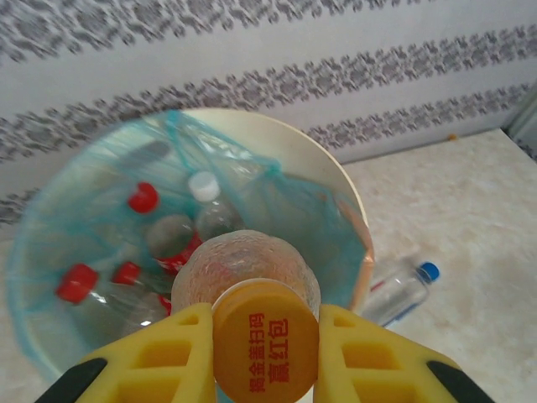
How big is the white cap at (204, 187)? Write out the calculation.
Real span ~ 3.4 cm
Endpoints: (199, 172), (208, 200)
Span in pixels = sqrt((208 - 199)**2 + (200 - 172)**2) = 29 px
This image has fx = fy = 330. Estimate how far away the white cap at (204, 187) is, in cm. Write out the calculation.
Depth = focal length * real span / span in pixels = 330 * 3.4 / 29 = 38.7 cm
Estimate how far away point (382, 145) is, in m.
0.703
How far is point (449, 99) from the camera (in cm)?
65.3
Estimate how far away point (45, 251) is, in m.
0.257
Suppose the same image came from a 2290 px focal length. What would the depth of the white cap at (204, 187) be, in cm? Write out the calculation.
Depth = focal length * real span / span in pixels = 2290 * 3.4 / 29 = 268.5 cm
